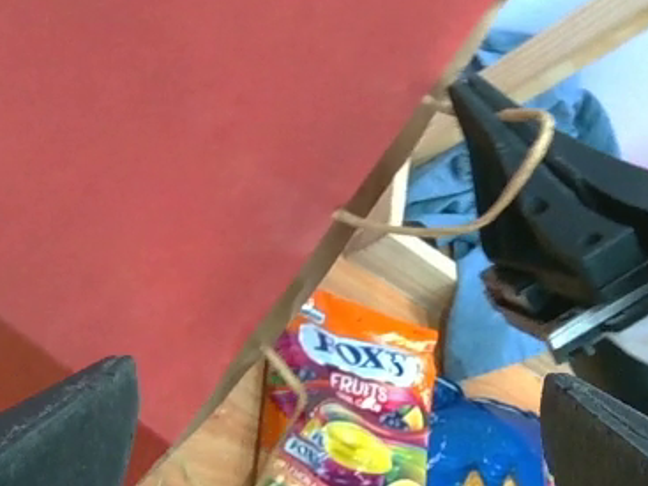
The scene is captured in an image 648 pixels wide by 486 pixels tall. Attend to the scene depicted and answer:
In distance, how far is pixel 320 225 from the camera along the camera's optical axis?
271 millimetres

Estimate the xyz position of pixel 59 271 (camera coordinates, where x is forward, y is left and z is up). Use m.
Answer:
(0.238, 0.091, -0.010)

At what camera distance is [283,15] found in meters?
0.314

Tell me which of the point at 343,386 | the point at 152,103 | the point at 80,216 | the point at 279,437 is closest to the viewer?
the point at 80,216

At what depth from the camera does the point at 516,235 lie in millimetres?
283

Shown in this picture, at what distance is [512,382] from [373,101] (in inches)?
16.83

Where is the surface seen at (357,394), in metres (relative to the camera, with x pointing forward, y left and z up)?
(0.467, -0.023, -0.104)

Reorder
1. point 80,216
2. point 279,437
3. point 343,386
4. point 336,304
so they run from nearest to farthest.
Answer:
point 80,216 < point 279,437 < point 343,386 < point 336,304

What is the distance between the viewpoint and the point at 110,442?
133 mm

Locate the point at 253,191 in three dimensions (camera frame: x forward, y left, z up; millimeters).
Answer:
(272, 27, 20)

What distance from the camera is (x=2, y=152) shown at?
253mm

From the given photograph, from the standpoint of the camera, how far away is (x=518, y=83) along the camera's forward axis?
51.5 cm

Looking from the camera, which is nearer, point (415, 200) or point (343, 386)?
point (343, 386)

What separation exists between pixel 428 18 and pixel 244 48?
0.092 metres

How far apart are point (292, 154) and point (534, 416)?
17.00 inches

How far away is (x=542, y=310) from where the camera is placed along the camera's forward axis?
0.867ft

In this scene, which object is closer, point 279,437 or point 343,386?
point 279,437

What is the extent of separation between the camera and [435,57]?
32.2 centimetres

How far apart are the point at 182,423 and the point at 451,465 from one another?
337mm

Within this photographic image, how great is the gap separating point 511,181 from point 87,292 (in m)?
0.162

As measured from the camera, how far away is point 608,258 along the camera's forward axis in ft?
0.719

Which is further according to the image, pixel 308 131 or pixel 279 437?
pixel 279 437

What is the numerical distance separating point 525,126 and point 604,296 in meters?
0.086
